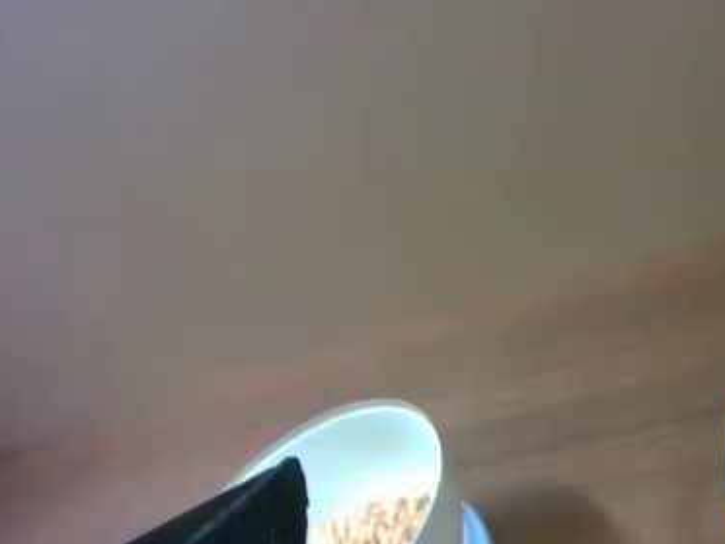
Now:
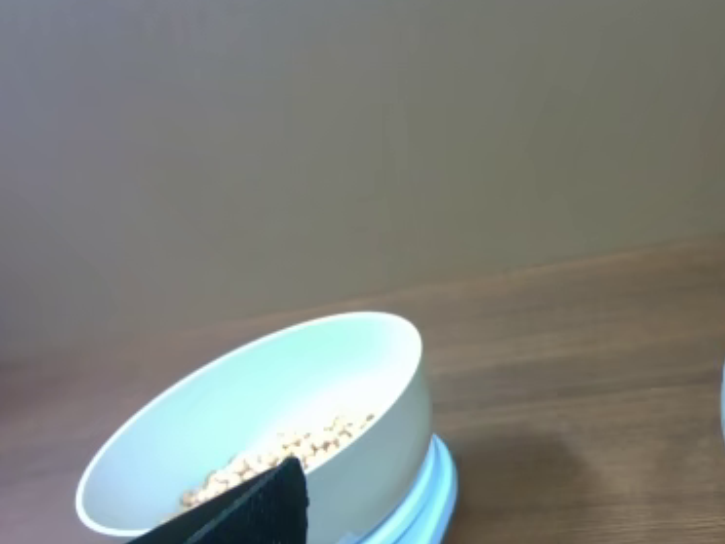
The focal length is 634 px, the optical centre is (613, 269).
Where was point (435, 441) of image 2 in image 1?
[468, 521]
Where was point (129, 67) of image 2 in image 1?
[101, 160]
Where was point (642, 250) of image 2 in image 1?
[636, 265]
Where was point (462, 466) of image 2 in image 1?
[496, 534]
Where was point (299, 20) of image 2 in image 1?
[260, 93]
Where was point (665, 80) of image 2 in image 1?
[635, 102]
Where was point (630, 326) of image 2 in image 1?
[634, 358]
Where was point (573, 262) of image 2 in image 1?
[571, 284]
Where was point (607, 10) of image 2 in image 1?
[566, 42]
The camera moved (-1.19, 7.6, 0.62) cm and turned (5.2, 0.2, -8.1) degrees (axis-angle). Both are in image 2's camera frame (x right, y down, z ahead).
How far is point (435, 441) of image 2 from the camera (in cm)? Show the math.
Match in image 1: (468, 521)
Lens distortion: small
With the camera's turn undone = (468, 521) rotated by (-5.2, -0.2, 8.1) degrees = (420, 566)
Shift in y = 566 - 441 = 125 px
Pixels from centre = 566 - 269 = 297 px
Depth = (focal length · move down - pixels from centre · move ahead) / shift = (634 · 7.6 - 297 · 0.62) / 125 = (4818.4 - 184.14) / 125 = 4634.26 / 125 = 37.1 cm
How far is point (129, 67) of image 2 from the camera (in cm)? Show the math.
Match in image 1: (101, 160)
Lens distortion: too large to triangulate
Depth ≈ 60.2 cm
